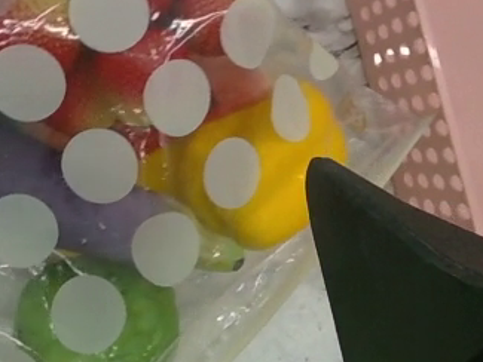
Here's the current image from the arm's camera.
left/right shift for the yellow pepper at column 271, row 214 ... 6 cm right
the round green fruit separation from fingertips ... 11 cm
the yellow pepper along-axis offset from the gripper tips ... 4 cm
